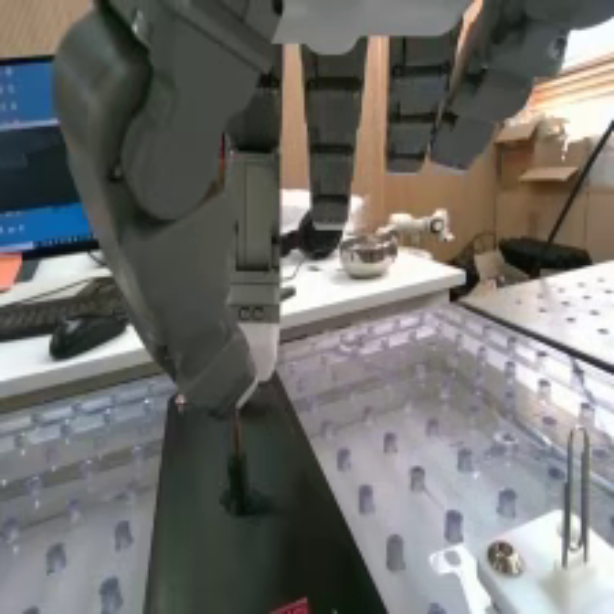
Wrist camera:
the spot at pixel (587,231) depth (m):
2.5
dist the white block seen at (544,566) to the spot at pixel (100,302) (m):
0.8
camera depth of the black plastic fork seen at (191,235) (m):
no black plastic fork visible
